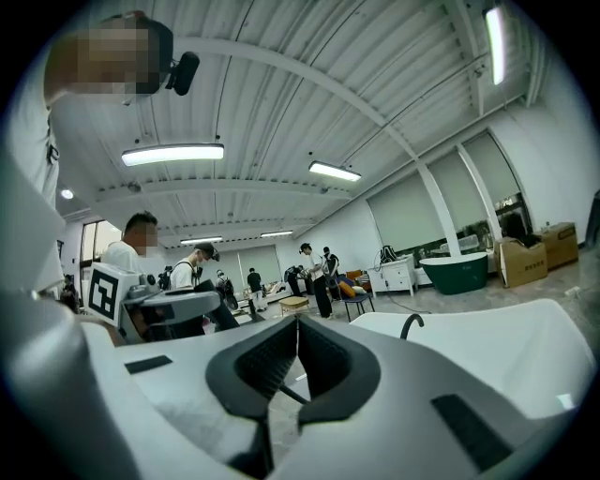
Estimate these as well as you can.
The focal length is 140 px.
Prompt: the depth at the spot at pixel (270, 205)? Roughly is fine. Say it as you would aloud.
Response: Three hundred forty centimetres.

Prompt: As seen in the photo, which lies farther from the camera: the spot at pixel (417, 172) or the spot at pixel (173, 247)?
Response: The spot at pixel (173, 247).

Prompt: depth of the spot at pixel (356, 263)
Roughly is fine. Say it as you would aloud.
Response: Three hundred ninety-seven centimetres.

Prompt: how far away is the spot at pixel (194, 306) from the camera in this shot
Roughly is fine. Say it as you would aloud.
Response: Fourteen centimetres.

